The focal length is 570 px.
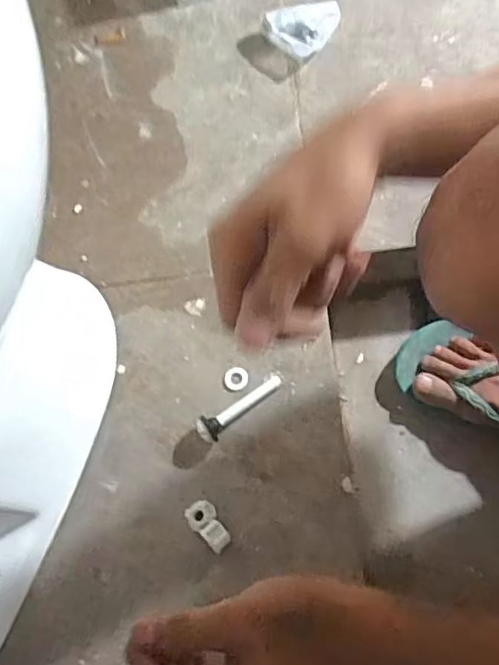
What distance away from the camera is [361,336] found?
2.025 feet

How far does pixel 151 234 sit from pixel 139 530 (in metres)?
0.28

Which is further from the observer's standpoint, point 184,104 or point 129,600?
point 184,104

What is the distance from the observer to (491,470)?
565 millimetres

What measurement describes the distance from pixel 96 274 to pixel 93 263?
0.01 metres

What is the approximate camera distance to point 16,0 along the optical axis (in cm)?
27.4

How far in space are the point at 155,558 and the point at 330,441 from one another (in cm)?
17.2

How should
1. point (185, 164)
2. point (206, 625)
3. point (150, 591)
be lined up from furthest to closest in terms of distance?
1. point (185, 164)
2. point (150, 591)
3. point (206, 625)

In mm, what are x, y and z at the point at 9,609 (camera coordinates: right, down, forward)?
(-185, 216, 499)

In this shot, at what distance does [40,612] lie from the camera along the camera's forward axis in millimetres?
500

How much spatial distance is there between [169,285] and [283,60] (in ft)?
0.96

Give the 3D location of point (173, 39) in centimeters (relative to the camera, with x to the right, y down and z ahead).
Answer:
(-8.7, -35.7, 66.8)

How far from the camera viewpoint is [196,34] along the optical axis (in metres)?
0.67

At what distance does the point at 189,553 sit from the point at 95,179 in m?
0.39

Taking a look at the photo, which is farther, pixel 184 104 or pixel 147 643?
pixel 184 104

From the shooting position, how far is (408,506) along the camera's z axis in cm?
56.0

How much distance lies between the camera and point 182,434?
525mm

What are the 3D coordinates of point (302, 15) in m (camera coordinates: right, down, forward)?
(0.065, -0.370, 0.621)

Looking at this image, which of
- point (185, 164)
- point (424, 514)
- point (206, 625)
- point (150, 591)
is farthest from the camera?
point (185, 164)

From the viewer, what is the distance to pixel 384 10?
2.073 ft

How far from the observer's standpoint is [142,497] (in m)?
0.51

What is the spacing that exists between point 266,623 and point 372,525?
27.2 centimetres

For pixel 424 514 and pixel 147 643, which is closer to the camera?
pixel 147 643
